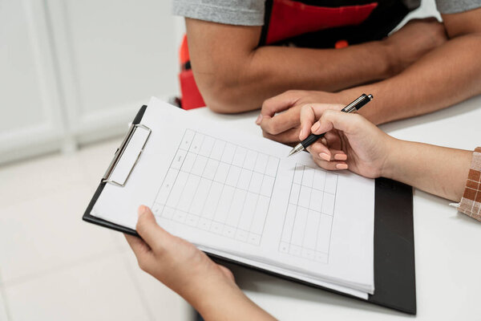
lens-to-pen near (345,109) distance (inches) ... 28.2
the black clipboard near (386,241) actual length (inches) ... 11.9
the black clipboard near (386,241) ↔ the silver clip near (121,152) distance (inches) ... 10.4
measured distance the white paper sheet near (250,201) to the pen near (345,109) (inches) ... 5.8
